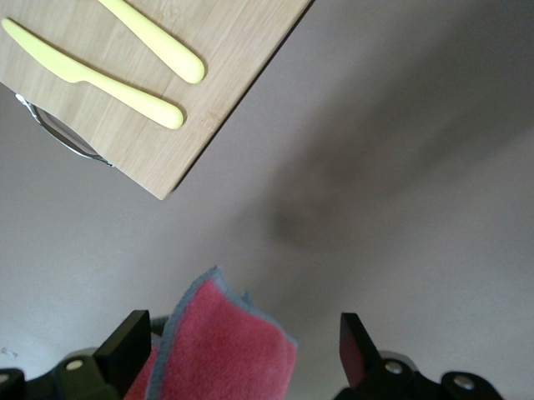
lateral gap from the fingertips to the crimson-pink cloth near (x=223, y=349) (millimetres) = left 12
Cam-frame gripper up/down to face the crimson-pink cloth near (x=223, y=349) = down
